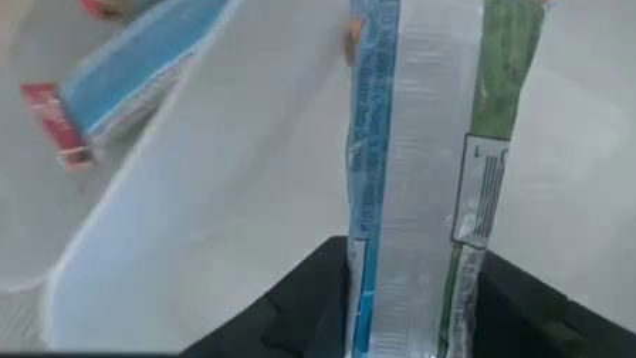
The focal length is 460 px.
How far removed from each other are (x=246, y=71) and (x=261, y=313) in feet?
0.41

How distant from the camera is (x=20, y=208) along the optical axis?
0.23 metres

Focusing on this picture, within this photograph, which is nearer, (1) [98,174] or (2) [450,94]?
(2) [450,94]

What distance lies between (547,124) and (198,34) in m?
0.13

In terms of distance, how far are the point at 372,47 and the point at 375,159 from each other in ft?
0.06

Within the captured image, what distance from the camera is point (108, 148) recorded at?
209 mm

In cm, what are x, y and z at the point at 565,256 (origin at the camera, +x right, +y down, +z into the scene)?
(9.2, 2.9, 16.3)

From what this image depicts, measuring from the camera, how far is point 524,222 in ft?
0.55

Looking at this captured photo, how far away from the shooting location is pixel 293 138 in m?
0.19

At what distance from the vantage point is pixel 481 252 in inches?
3.25

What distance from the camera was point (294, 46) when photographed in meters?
0.18

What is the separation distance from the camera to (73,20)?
8.28 inches

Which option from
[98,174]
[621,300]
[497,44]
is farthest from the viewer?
[98,174]

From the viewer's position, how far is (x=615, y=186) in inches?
6.16

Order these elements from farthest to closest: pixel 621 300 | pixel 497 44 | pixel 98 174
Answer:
pixel 98 174 > pixel 621 300 > pixel 497 44

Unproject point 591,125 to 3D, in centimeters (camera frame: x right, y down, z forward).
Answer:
(9.8, -1.9, 15.7)

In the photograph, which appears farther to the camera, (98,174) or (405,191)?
(98,174)

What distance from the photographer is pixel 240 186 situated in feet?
0.63

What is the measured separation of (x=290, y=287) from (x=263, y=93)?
0.12 m

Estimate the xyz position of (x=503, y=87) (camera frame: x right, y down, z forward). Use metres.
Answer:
(0.031, -0.016, 0.076)

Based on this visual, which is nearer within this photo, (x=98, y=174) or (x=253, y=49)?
(x=253, y=49)

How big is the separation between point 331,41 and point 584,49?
3.58 inches

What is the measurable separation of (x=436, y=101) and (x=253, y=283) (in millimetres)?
140
